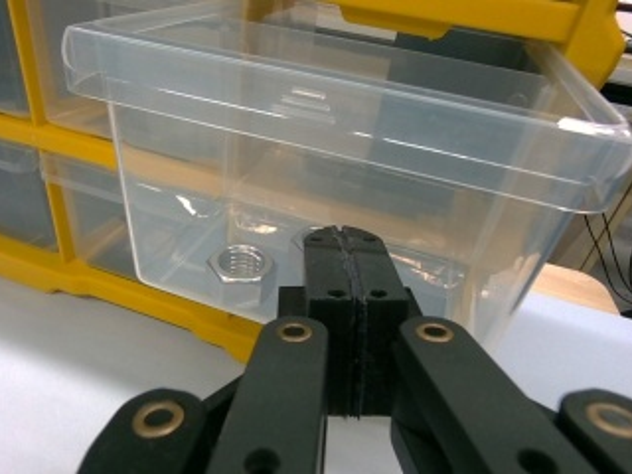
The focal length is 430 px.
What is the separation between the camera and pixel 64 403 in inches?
8.87

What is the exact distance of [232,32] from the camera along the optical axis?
177 mm

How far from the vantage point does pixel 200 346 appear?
0.891ft

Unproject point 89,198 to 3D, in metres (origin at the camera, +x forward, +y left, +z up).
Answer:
(0.257, 0.138, 0.024)

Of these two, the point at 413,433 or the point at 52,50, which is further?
the point at 52,50

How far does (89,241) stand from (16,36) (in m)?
0.123

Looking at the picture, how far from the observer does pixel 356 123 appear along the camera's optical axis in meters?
0.090

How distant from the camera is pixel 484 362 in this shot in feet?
0.212

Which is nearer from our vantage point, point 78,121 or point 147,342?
point 78,121

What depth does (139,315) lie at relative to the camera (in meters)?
0.286

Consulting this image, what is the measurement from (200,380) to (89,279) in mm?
101

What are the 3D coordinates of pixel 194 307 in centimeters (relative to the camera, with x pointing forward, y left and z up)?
(26.7, 7.6, -4.4)

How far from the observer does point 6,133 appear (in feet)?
0.777

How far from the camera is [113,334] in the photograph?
27.0cm

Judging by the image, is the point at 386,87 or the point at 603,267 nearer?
the point at 386,87

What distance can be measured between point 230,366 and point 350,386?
0.196 m

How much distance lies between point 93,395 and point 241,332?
8.7 cm
